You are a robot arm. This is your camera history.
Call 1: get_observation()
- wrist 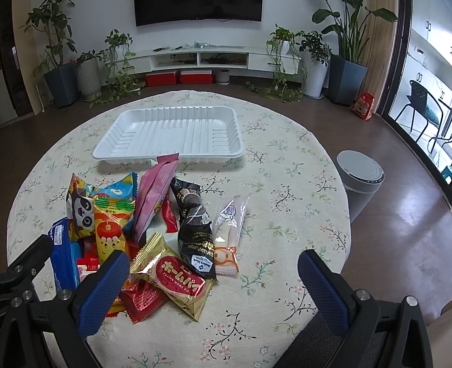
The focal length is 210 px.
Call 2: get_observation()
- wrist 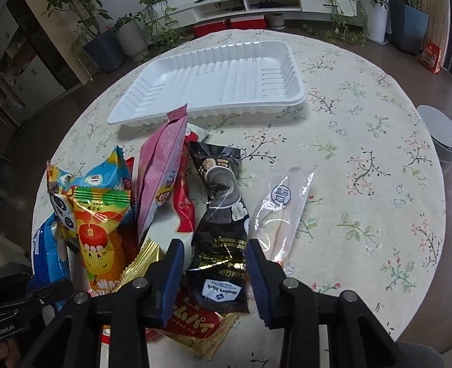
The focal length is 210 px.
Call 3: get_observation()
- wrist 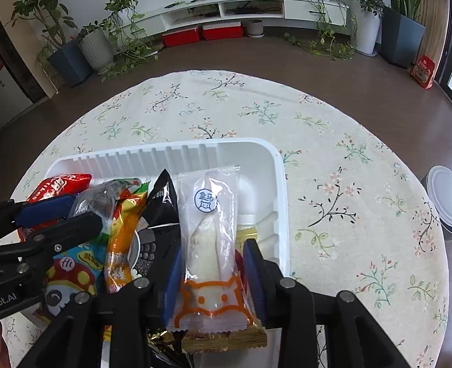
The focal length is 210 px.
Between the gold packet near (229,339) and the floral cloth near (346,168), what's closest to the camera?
the gold packet

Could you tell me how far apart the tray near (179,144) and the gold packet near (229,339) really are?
6.1 inches

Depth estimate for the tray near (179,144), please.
6.9 inches

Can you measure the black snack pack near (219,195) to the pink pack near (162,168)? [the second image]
1.8 inches

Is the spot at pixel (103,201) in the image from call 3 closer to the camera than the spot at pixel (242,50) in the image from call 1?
yes

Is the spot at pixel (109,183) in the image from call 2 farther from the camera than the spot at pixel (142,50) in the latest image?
no

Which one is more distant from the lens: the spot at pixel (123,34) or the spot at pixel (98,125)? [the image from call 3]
the spot at pixel (123,34)

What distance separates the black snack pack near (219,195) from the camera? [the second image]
6.0 inches

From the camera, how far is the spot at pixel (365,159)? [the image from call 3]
6.9 inches

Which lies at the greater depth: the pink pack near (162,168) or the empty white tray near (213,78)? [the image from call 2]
the empty white tray

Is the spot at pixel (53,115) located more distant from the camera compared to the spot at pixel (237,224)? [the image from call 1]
yes

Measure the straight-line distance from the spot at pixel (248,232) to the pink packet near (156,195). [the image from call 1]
5.0 inches

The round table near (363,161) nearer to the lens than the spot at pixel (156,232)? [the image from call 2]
no

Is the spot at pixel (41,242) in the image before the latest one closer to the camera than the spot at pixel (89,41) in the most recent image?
yes

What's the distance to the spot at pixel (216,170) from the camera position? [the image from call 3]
5.7 inches

